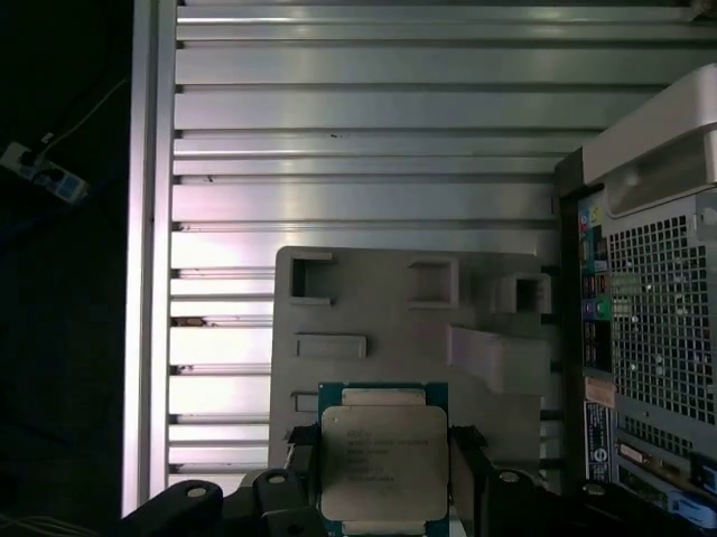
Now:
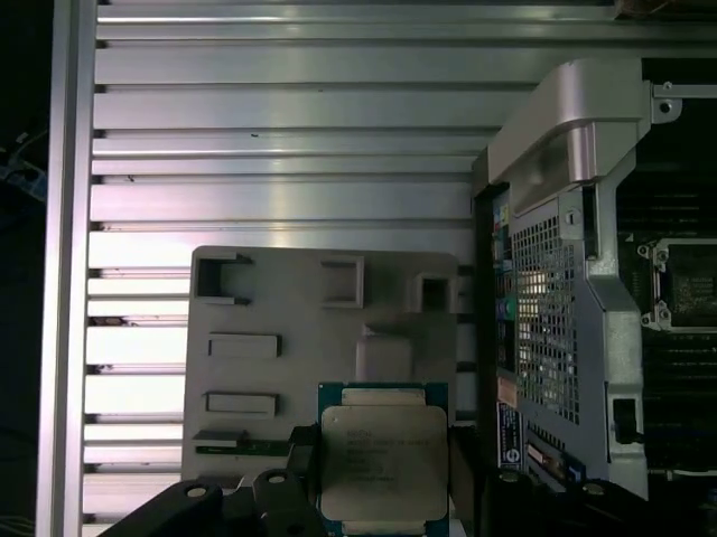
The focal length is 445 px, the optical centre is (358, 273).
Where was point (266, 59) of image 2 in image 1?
[345, 60]
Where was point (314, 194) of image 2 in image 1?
[393, 194]
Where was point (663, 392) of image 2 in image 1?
out of view
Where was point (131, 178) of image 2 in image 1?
[211, 178]
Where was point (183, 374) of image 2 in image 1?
[267, 374]
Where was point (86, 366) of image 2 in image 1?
[170, 367]
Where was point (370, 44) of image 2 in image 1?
[449, 45]
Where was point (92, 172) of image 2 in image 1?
[173, 173]
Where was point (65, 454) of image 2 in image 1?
[150, 455]
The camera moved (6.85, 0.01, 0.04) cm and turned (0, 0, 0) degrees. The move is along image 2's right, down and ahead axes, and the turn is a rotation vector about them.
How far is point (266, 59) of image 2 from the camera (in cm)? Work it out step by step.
Match in image 1: (345, 60)
Lens distortion: small
With the camera's turn undone = (345, 60) rotated by (0, 0, 0) degrees = (345, 60)
Shift in x = 345 - 266 = 79 px
Pixels from centre = 345 - 358 = -13 px
Depth = (focal length * move right - pixels from centre * move ahead) / shift = (445 * 6.85 - (-13) * 0.04) / 79 = (3048.25 - (-0.52)) / 79 = 3048.77 / 79 = 38.6 cm
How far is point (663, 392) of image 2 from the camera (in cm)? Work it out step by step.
Match in image 1: out of view, so can't triangulate
Depth ~ 34.5 cm
